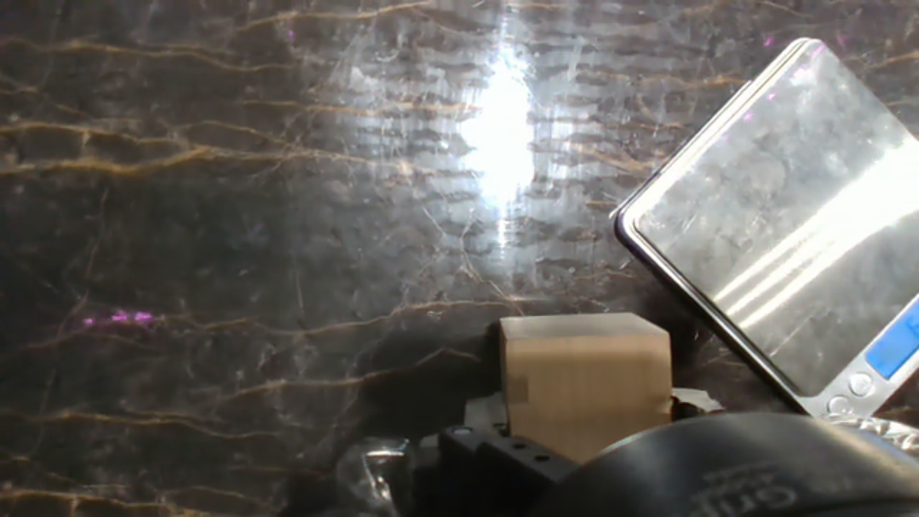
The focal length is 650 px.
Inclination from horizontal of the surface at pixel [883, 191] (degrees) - 1°
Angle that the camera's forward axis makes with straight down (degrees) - 1°
